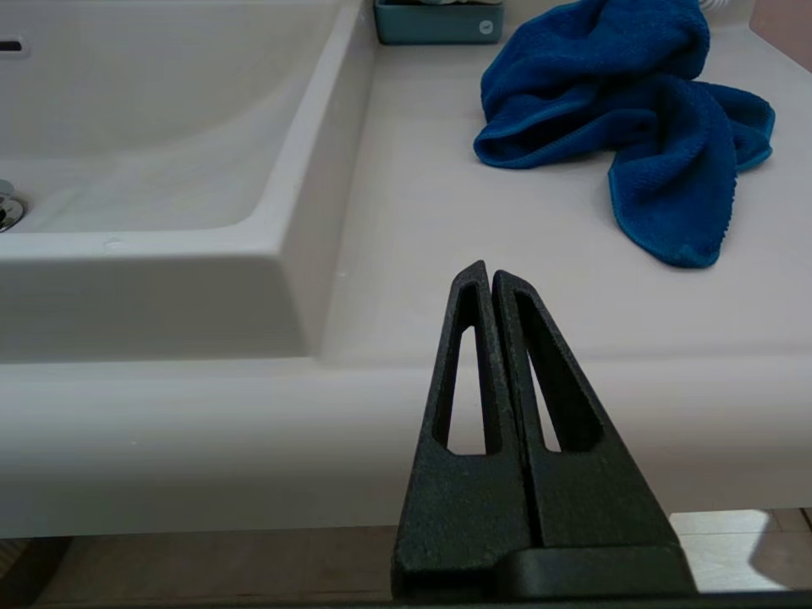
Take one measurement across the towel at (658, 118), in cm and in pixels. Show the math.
Physical size ≈ 17.5 cm
Endpoints: (511, 37), (749, 169)
Size in pixels = √((749 - 511)² + (169 - 37)²) = 272 px
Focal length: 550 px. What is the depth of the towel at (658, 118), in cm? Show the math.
Distance from the camera = focal length × physical size / size in pixels = 550 × 17.5 / 272 = 35.4 cm
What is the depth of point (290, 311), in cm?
21.3
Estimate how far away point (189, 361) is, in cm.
22.5
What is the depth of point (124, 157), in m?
0.464
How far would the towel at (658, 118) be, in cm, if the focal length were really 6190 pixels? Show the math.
Distance from the camera = focal length × physical size / size in pixels = 6190 × 17.5 / 272 = 398.3 cm
